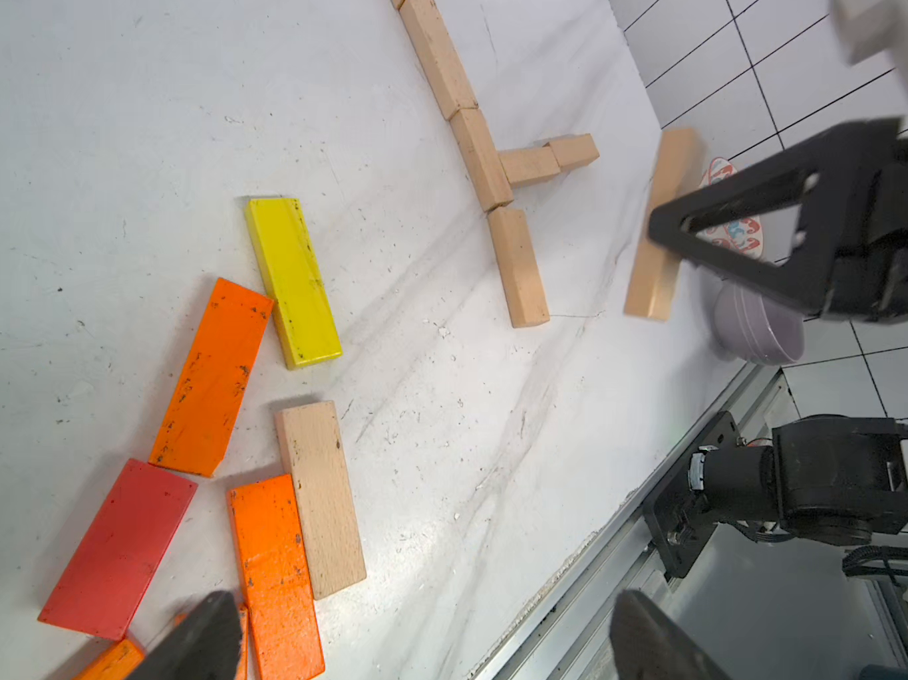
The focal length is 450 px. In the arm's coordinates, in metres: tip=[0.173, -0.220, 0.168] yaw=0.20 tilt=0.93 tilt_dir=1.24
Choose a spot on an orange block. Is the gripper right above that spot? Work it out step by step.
Orange block: at (275, 585)
Going straight down, the gripper lands at: (245, 552)
Error right in the image ≈ 0.015 m
Error up in the image ≈ -0.014 m
Image right, in the arm's axes = (cos(yaw), sin(yaw)) = (cos(0.20), sin(0.20)) = (0.980, 0.199)
Image up, in the arm's axes = (-sin(yaw), cos(yaw)) = (-0.199, 0.980)
Move = error right × image right + error up × image up = 0.015 × (0.980, 0.199) + (-0.014) × (-0.199, 0.980) = (0.017, -0.011) m
Target = tip + move = (0.173, -0.220) + (0.017, -0.011) = (0.190, -0.231) m
Distance to move = √(0.017² + (-0.011)²) = 0.02025 m
Lined up (within 0.02 m)? 0.02025 ≥ 0.02, so no
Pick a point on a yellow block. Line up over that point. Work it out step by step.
Yellow block: at (275, 217)
Going straight down, the gripper lands at: (245, 552)
Error right in the image ≈ -0.001 m
Error up in the image ≈ 0.160 m
Image right, in the arm's axes = (cos(yaw), sin(yaw)) = (cos(0.20), sin(0.20)) = (0.980, 0.199)
Image up, in the arm's axes = (-sin(yaw), cos(yaw)) = (-0.199, 0.980)
Move = error right × image right + error up × image up = -0.001 × (0.980, 0.199) + 0.160 × (-0.199, 0.980) = (-0.033, 0.157) m
Target = tip + move = (0.173, -0.220) + (-0.033, 0.157) = (0.140, -0.063) m
Distance to move = √((-0.033)² + 0.157²) = 0.160 m
Lined up before moving (within 0.02 m)? 0.160 ≥ 0.02, so no
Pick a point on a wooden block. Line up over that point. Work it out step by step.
Wooden block: at (195, 431)
Going straight down, the gripper lands at: (245, 552)
Error right in the image ≈ -0.027 m
Error up in the image ≈ 0.049 m
Image right, in the arm's axes = (cos(yaw), sin(yaw)) = (cos(0.20), sin(0.20)) = (0.980, 0.199)
Image up, in the arm's axes = (-sin(yaw), cos(yaw)) = (-0.199, 0.980)
Move = error right × image right + error up × image up = -0.027 × (0.980, 0.199) + 0.049 × (-0.199, 0.980) = (-0.036, 0.043) m
Target = tip + move = (0.173, -0.220) + (-0.036, 0.043) = (0.137, -0.177) m
Distance to move = √((-0.036)² + 0.043²) = 0.056 m
Lined up before moving (within 0.02 m)? 0.056 ≥ 0.02, so no
